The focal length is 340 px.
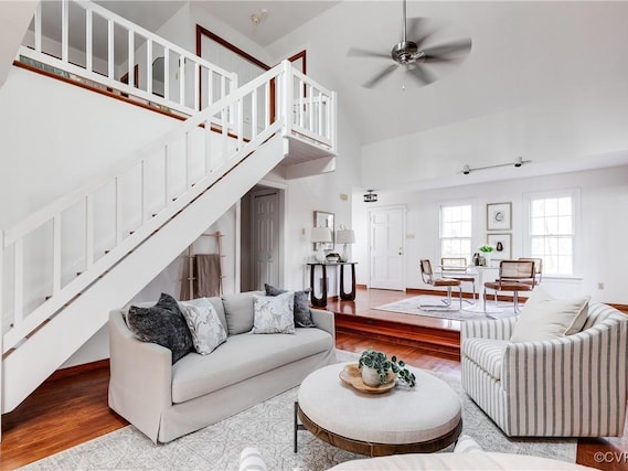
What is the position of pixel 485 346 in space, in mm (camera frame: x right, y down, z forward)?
(1264, 825, 2560)

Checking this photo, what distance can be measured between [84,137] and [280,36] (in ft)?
13.6

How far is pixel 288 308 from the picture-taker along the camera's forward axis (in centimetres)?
316

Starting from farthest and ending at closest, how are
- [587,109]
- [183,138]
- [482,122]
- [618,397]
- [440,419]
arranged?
[482,122]
[587,109]
[183,138]
[618,397]
[440,419]

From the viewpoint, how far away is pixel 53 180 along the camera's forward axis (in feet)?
10.1

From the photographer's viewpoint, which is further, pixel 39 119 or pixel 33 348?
pixel 39 119

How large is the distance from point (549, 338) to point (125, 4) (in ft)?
21.5

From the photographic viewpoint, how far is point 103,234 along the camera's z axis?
336 cm

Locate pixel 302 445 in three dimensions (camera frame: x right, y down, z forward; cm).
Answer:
(-7, 127, 208)

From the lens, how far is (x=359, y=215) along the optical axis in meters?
8.86

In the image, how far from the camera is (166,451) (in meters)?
2.01

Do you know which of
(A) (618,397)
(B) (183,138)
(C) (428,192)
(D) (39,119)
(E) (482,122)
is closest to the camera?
(A) (618,397)

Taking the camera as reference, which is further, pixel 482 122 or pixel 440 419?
pixel 482 122

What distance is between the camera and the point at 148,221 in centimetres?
287

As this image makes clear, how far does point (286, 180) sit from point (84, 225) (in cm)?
313

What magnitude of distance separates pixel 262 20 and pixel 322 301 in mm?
4682

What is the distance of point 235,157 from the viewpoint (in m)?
3.52

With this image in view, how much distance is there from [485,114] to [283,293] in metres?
4.91

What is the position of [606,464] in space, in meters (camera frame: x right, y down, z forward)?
(1.64, 1.29, 1.95)

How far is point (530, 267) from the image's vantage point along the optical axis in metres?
5.12

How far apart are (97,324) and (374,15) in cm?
548

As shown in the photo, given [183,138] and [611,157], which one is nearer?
[183,138]

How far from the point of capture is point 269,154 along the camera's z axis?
12.9 feet
